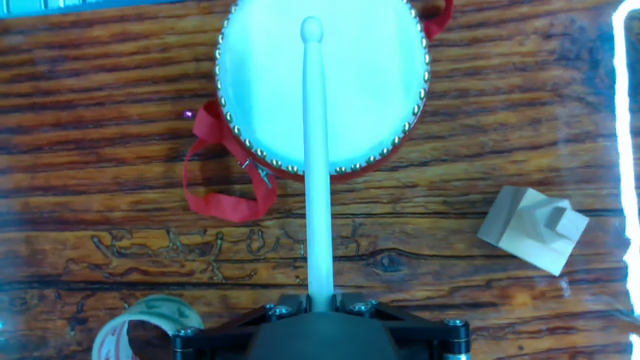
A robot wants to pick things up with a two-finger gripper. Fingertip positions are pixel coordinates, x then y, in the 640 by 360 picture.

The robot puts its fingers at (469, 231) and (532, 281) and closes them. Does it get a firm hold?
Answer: No

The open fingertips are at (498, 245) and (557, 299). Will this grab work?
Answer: No

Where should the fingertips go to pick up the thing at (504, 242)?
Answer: [[561, 184], [564, 288]]

